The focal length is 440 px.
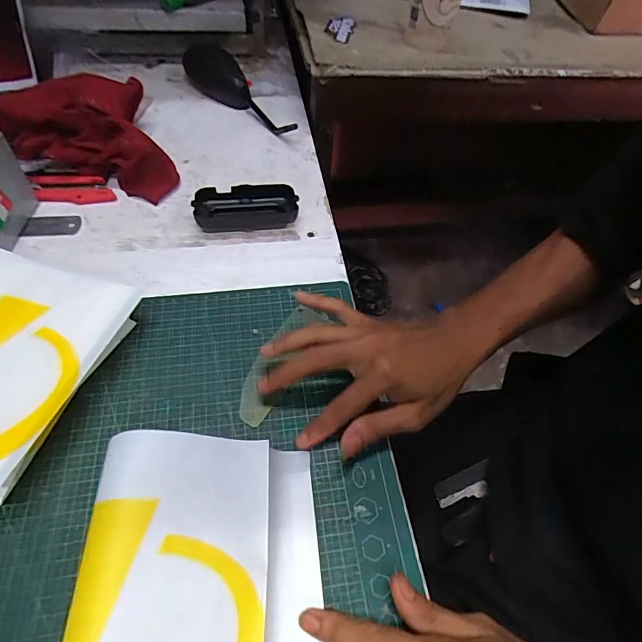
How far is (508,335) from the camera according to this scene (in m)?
0.353

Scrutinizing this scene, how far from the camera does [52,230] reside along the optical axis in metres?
0.483

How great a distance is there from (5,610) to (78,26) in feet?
2.753

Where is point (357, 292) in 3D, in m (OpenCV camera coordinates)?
(0.112, -0.089, 1.355)

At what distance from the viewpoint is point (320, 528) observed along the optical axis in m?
0.308

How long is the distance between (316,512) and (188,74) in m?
0.725

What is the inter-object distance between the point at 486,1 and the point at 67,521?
0.928 meters

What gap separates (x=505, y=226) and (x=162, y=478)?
5.193ft

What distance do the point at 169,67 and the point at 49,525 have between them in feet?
2.482

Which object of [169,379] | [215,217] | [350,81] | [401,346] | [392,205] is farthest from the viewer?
[392,205]

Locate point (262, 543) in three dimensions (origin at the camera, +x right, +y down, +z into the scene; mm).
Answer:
(-36, 137, 268)

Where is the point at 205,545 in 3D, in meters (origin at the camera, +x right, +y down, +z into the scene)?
(-0.067, 0.129, 0.252)

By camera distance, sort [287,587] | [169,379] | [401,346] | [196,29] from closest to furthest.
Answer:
[287,587] < [401,346] < [169,379] < [196,29]

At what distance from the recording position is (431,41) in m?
0.599

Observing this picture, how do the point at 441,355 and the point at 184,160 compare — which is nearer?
the point at 441,355

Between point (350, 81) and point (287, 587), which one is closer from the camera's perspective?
point (287, 587)

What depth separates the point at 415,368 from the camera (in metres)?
0.327

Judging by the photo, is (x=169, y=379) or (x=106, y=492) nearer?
(x=106, y=492)

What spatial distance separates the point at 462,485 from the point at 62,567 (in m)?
0.334

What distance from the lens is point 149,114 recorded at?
2.153 feet

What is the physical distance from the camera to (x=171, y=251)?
0.472 metres

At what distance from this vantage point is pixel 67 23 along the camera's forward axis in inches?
28.17

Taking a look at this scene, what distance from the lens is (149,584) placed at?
23.2 cm
